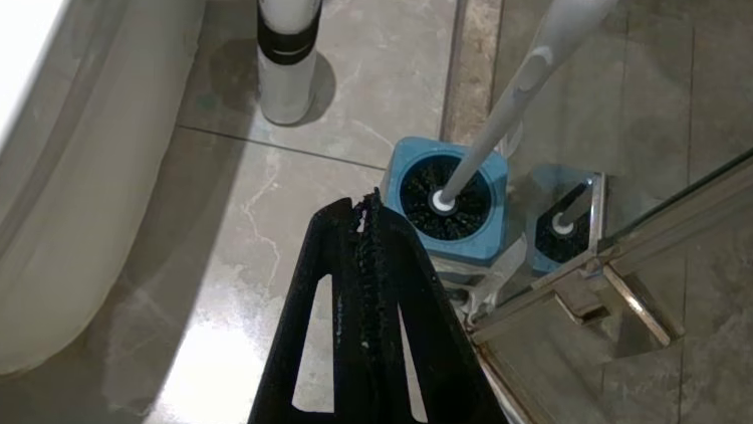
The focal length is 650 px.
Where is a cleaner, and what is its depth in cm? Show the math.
Pixel: (289, 10)
Opposite edges: (257, 9), (320, 12)
Size in pixels = √((320 − 257)² + (12 − 9)²) = 63 px
Real size ≈ 5.6 cm
Depth = focal length × real size ÷ size in pixels = 650 × 5.6 ÷ 63 = 57.8 cm
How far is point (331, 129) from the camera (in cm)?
74.8
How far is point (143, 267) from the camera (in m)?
0.698
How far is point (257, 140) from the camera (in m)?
0.741
